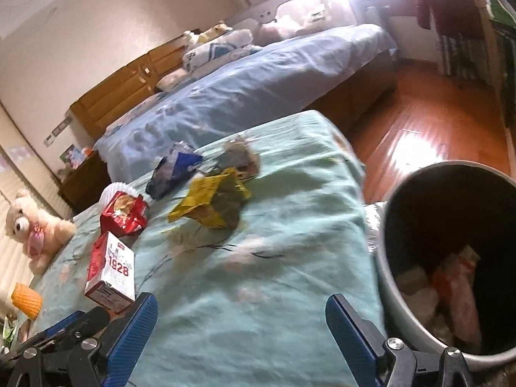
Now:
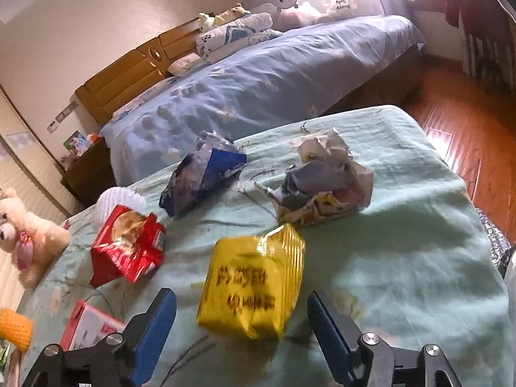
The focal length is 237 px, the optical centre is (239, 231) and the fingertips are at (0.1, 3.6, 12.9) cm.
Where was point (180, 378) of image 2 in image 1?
[152, 283]
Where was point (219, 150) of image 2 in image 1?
[183, 153]
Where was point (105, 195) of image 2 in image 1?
[107, 189]
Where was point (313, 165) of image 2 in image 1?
[228, 155]
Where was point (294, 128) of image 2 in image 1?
[238, 135]
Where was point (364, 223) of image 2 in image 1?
[257, 184]
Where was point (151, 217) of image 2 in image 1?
[139, 197]
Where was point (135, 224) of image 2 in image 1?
[129, 202]
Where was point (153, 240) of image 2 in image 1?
[140, 211]
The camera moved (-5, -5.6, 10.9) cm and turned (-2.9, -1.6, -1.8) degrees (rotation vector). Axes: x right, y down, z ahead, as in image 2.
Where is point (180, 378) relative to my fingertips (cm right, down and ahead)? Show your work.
Same point in image 1: (152, 283)
Lens distortion: too large to triangulate
Estimated depth ≈ 12.8 cm
Right of the camera ≈ -3.8 cm
Down from the camera ≈ 9.6 cm
Offset = (right, down, depth) - fingertips = (-3.8, 9.6, 12.8) - (0.1, 3.6, 12.9) = (-3.9, 6.0, -0.1) cm
If I closed now, would that point be between the fingertips? no
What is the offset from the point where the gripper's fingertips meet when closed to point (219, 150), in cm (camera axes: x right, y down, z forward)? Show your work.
Same point in image 1: (183, 153)
Lens distortion: too large to triangulate
Estimated depth ≈ 21.5 cm
Right of the camera ≈ -1.9 cm
Down from the camera ≈ -7.7 cm
Offset = (right, down, depth) - fingertips = (-1.9, -7.7, 21.5) - (0.1, 3.6, 12.9) = (-2.0, -11.3, 8.6) cm
If I closed now, would that point be between the fingertips? no
